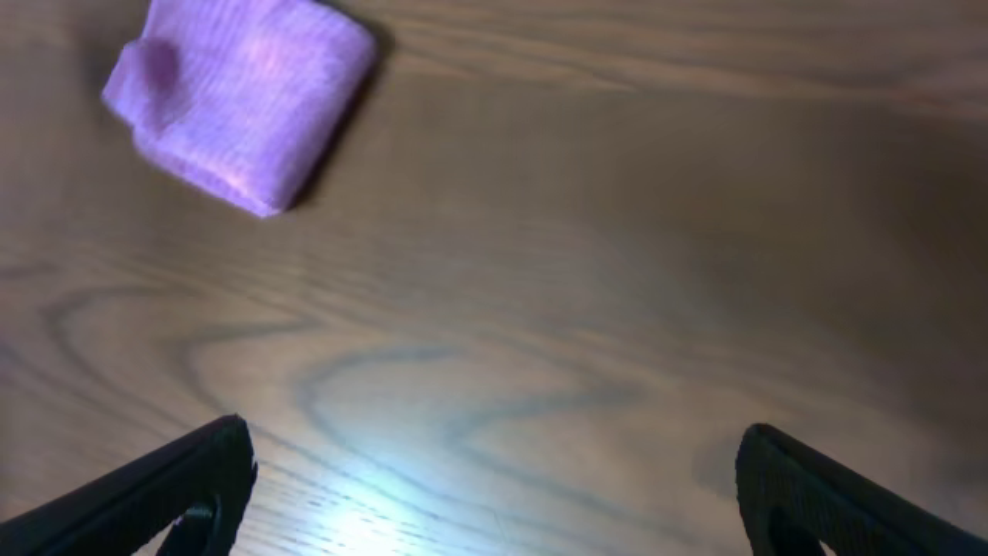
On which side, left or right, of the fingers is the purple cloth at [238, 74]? left
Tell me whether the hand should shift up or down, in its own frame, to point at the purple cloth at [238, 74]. up
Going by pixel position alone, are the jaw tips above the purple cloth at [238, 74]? nope
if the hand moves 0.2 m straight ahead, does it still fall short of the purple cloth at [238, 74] yep
